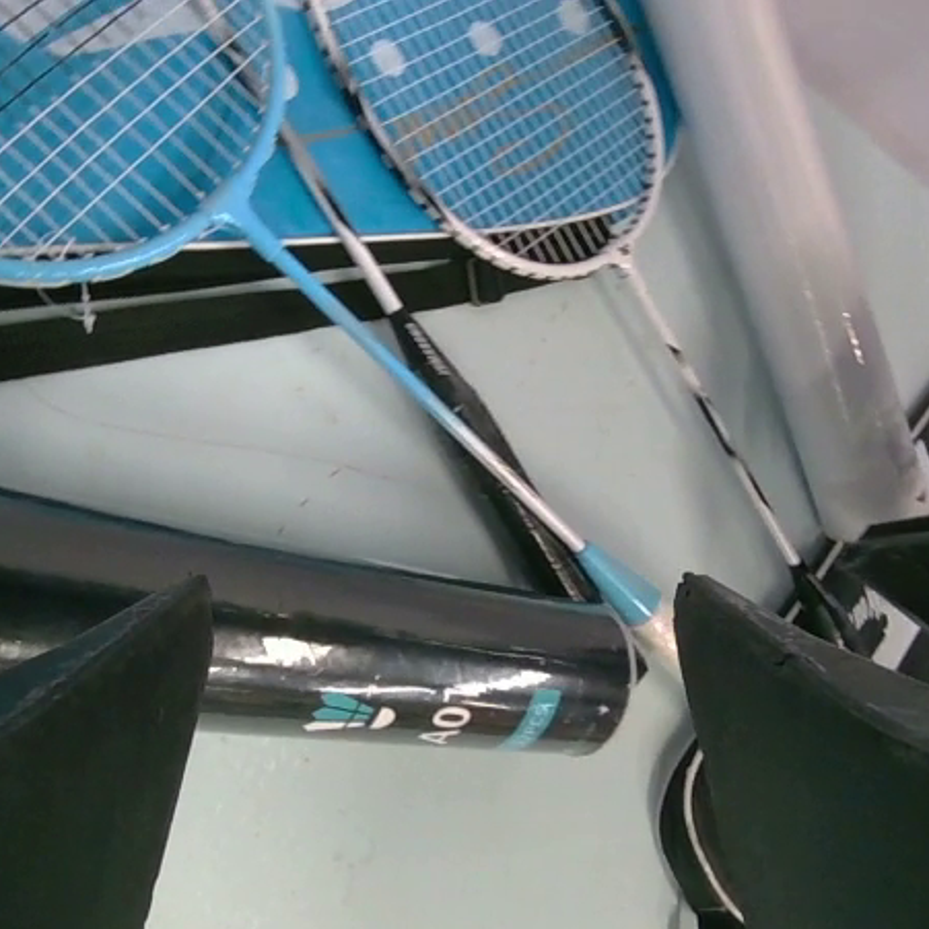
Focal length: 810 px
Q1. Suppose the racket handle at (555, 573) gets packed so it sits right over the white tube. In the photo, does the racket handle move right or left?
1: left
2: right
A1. 2: right

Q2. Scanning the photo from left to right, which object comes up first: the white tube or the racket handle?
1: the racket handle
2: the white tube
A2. 1: the racket handle

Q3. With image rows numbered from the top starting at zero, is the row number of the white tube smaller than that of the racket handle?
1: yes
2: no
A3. 1: yes

